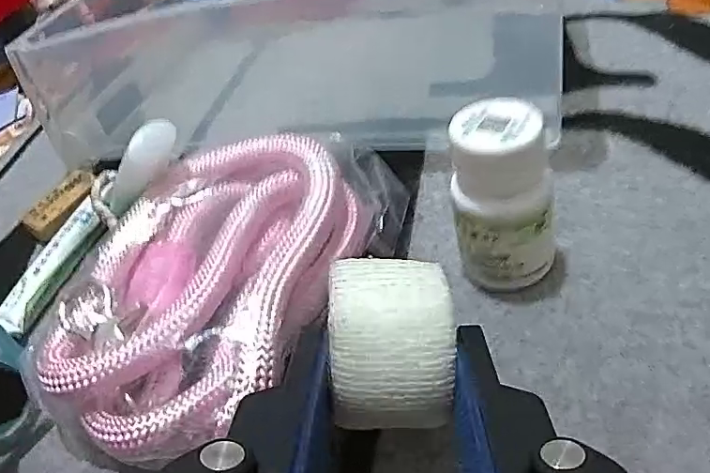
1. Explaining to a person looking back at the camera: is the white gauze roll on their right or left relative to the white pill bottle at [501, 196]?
Right.
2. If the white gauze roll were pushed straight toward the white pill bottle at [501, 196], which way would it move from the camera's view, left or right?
Right.
